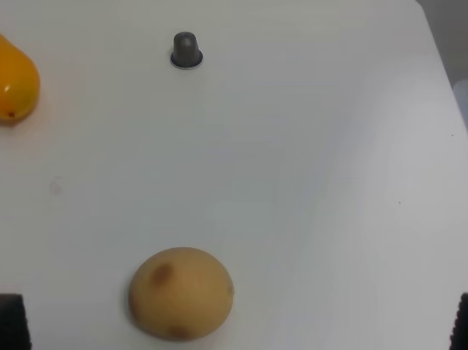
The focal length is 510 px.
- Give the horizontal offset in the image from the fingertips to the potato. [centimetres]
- 3.1 centimetres to the left.
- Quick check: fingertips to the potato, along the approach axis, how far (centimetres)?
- 19.9 centimetres.
